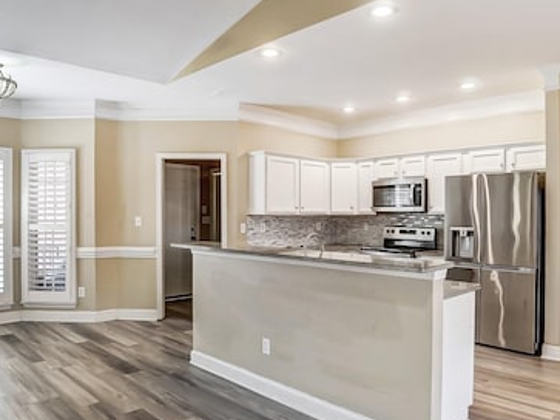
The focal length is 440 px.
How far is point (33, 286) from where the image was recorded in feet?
17.8

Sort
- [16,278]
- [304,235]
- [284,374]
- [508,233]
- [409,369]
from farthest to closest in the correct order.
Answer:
1. [304,235]
2. [16,278]
3. [508,233]
4. [284,374]
5. [409,369]

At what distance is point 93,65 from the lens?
3946 mm

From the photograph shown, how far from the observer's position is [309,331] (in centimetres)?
305

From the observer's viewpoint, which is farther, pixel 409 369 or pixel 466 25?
pixel 466 25

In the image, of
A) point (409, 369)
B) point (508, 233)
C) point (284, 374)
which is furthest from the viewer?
point (508, 233)

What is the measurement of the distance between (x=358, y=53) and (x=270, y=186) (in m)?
2.22

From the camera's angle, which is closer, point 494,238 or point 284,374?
point 284,374

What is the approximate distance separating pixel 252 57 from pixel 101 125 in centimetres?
258

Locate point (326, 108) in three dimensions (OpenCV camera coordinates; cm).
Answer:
(60, -131, 588)

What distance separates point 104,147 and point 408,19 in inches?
157

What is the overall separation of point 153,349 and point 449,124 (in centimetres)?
449

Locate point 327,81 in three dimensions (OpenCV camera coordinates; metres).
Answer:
(0.49, -1.33, 4.68)

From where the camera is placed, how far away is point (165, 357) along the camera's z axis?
4166mm

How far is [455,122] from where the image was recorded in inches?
227

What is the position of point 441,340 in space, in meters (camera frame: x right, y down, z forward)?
(0.90, 0.73, 2.49)

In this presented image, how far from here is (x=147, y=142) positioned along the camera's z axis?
5.72m

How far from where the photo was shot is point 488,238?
15.3ft

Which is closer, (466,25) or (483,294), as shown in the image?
(466,25)

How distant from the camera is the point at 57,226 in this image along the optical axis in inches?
215

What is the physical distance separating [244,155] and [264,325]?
2.86m

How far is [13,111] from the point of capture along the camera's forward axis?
5463 millimetres

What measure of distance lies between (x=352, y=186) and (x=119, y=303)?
358 centimetres
